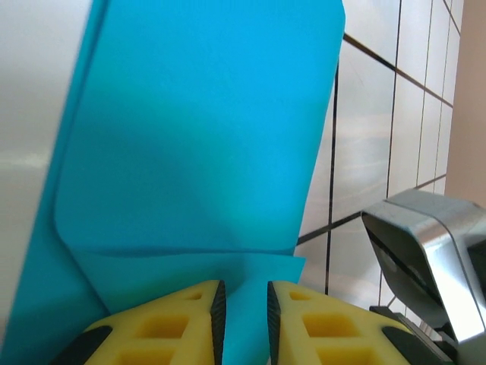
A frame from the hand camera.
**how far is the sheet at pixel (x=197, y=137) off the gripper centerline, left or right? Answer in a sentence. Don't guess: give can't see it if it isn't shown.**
It's 0.6 inches left.

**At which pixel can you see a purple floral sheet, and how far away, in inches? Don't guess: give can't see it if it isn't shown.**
can't see it

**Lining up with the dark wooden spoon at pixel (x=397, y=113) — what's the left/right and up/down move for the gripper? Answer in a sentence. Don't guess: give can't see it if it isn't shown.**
can't see it

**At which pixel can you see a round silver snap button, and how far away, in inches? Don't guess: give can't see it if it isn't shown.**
can't see it

